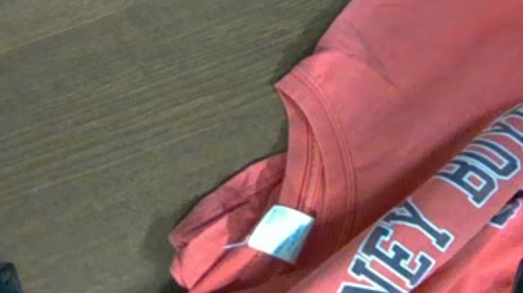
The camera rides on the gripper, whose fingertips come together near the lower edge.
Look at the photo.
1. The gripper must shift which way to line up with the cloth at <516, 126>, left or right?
right
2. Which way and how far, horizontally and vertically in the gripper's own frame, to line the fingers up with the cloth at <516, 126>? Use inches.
right by 6.1, down by 3.0
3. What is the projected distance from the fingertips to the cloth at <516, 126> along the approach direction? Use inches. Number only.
8.2
